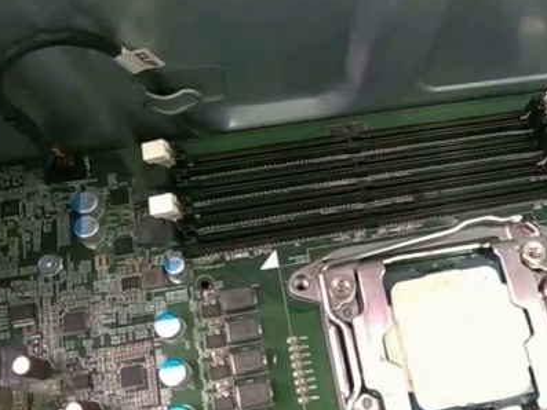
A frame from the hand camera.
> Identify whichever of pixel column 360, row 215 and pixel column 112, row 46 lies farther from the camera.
Pixel column 360, row 215.
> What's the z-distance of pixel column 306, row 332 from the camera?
Approx. 17.9cm.
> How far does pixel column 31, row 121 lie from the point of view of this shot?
Approx. 17.5cm.
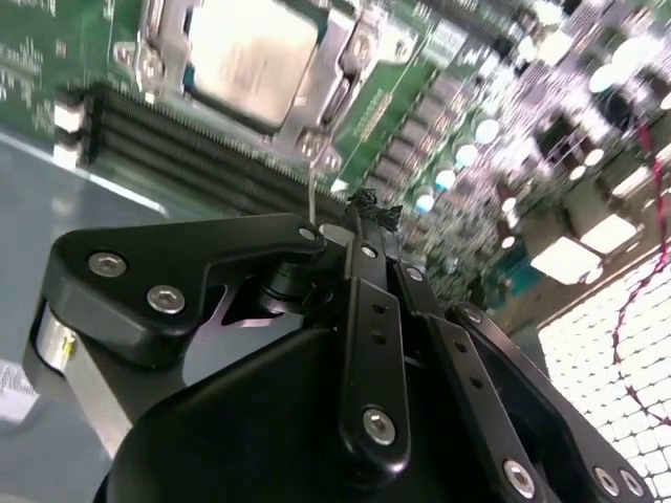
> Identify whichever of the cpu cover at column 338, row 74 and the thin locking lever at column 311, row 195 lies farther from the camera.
The thin locking lever.
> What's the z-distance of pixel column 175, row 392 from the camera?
Approx. 6.4cm.
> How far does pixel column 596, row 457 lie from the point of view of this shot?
Approx. 8.1cm.
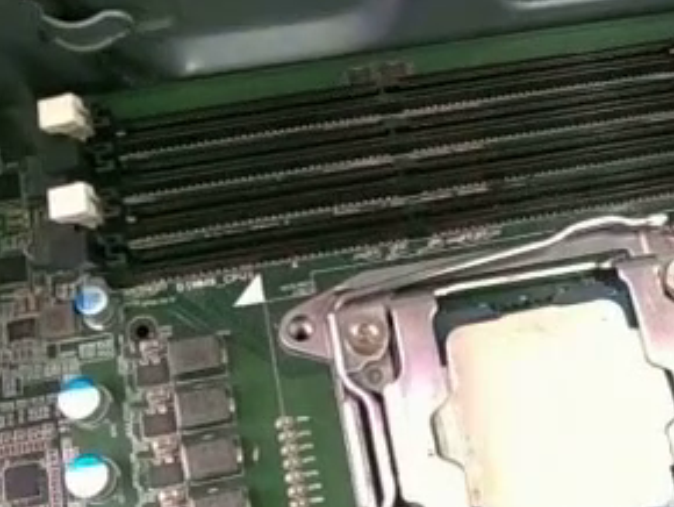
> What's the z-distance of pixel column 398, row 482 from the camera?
Approx. 18.0cm.
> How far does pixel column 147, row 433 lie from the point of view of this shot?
Approx. 18.5cm.
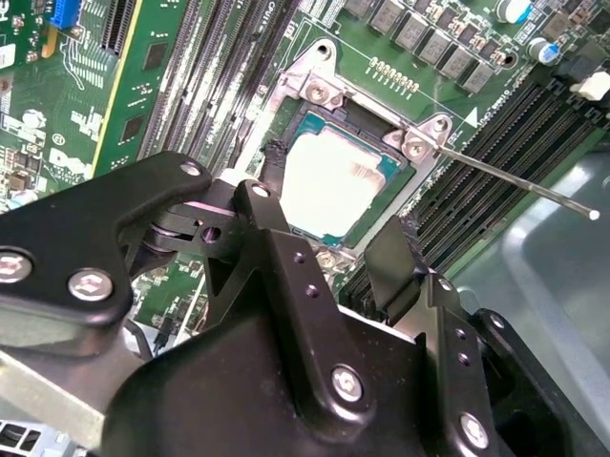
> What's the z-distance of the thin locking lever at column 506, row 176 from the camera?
Approx. 11.9cm.
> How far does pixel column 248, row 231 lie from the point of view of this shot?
Approx. 9.9cm.
